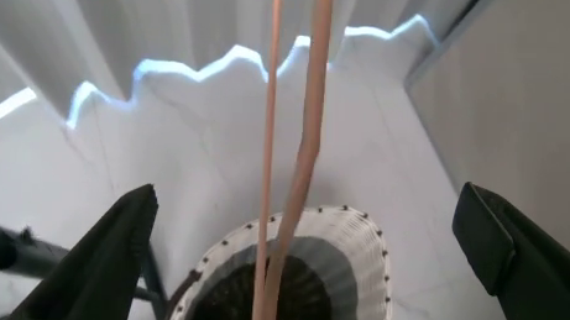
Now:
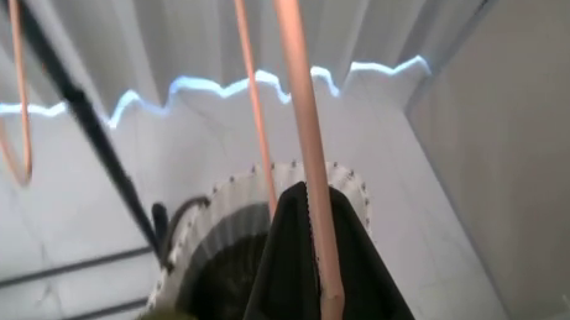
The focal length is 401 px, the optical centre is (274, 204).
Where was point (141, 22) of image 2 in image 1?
[87, 12]
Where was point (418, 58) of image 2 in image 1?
[418, 17]
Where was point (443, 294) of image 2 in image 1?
[450, 294]
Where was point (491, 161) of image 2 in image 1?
[506, 153]
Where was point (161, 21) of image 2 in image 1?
[112, 6]
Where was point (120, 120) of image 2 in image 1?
[79, 118]
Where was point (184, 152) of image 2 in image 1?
[159, 154]
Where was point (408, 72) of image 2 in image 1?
[407, 35]
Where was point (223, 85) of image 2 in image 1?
[195, 67]
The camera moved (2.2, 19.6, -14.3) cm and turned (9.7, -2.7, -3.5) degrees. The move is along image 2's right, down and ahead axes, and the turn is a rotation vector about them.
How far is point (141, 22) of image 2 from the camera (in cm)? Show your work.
In image 1: (87, 12)
Lens distortion: small
Corrected for the turn = (87, 12) rotated by (-9.7, 2.7, 3.5) degrees = (130, 83)
Shift in y = 83 - 22 = 61 px
Pixels from centre = 83 - 204 = -121 px
Depth = (focal length * move down - pixels from centre * move ahead) / shift = (401 * 19.6 - (-121) * (-14.3)) / 61 = (7859.6 - 1730.3) / 61 = 6129.3 / 61 = 100.5 cm
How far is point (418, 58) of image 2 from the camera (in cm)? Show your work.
In image 1: (418, 17)
Lens distortion: small
Corrected for the turn = (418, 17) rotated by (-9.7, 2.7, 3.5) degrees = (439, 101)
Shift in y = 101 - 58 = 43 px
Pixels from centre = 101 - 204 = -103 px
Depth = (focal length * move down - pixels from centre * move ahead) / shift = (401 * 19.6 - (-103) * (-14.3)) / 43 = (7859.6 - 1472.9) / 43 = 6386.7 / 43 = 148.5 cm
